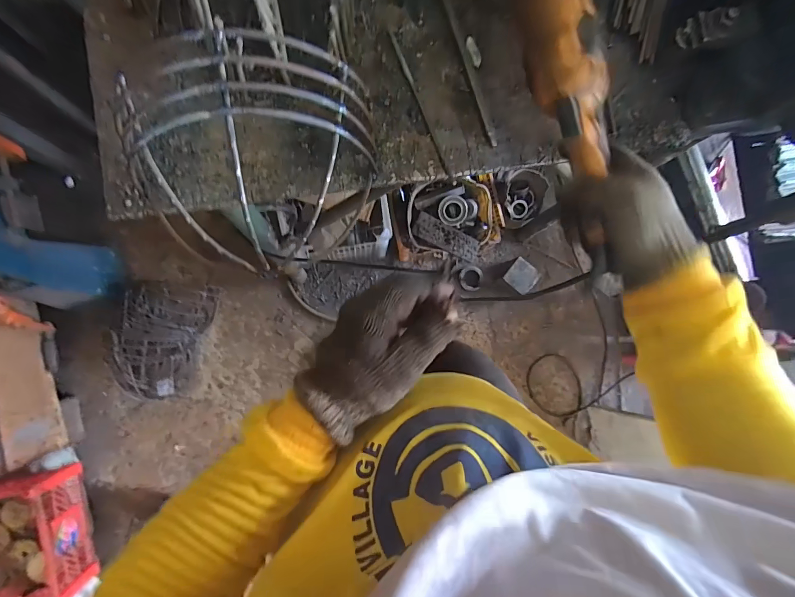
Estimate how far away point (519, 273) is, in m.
1.253
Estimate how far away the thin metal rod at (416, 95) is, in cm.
43.3
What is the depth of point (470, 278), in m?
1.293
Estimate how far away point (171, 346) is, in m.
1.099
